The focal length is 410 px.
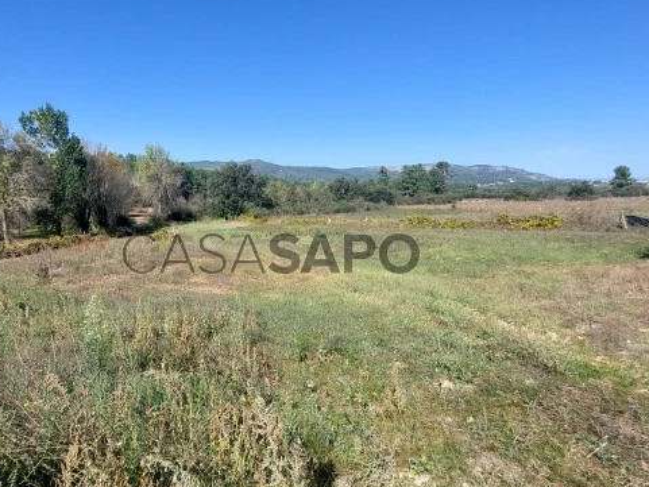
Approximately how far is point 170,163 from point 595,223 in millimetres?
38661

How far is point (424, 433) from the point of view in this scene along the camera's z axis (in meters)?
4.09

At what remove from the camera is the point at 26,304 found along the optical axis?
684 cm

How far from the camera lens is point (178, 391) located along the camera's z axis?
3.63 meters

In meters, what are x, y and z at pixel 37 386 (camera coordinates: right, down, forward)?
(-2.26, 1.12, 2.93)

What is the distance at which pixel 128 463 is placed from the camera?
239cm

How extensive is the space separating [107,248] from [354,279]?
11.6m

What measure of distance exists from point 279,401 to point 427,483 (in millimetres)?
1624

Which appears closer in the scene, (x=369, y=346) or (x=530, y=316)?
(x=369, y=346)

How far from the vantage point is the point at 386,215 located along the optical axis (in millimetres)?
34011

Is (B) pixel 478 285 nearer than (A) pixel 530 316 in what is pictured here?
No

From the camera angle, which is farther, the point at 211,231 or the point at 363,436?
the point at 211,231

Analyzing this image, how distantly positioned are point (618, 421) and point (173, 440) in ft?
14.0

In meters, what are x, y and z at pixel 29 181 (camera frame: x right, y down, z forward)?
(-19.08, -4.02, 24.33)

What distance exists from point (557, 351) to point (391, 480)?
4113 millimetres

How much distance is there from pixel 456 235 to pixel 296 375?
1731 centimetres

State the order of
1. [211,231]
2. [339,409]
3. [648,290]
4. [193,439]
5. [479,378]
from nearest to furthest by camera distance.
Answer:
[193,439] < [339,409] < [479,378] < [648,290] < [211,231]

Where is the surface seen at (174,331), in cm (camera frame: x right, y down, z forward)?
(-217, 126, 565)

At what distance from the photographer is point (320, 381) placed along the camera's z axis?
512 centimetres

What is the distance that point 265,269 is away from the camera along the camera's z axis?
1329 centimetres

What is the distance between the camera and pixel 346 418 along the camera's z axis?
4.26m

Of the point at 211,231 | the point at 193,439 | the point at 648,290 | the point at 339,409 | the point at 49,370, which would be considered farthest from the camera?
the point at 211,231

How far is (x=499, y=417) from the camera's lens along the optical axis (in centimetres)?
444
